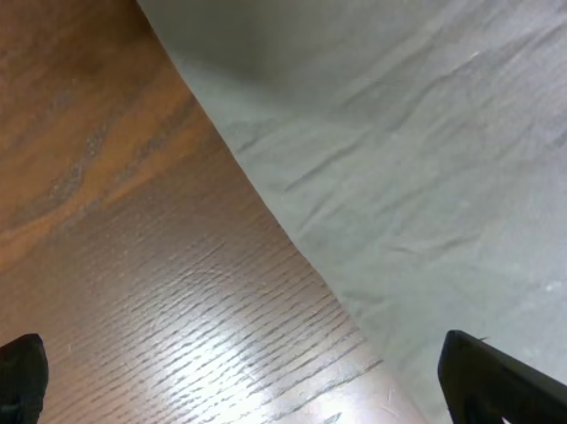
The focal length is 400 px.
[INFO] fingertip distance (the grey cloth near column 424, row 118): 0.156 metres
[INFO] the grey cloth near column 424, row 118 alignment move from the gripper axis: right: 0.088 metres / up: 0.036 metres
